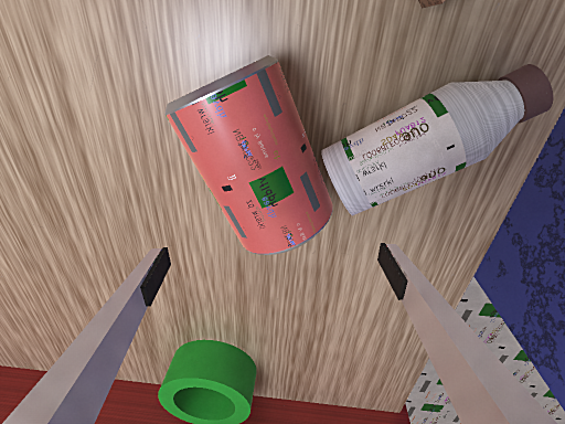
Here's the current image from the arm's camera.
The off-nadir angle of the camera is 31°.
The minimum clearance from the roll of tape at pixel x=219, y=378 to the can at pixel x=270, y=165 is 8 inches.
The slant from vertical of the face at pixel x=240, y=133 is 75°.
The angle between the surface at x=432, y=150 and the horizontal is 10°.
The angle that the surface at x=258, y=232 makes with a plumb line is 77°.
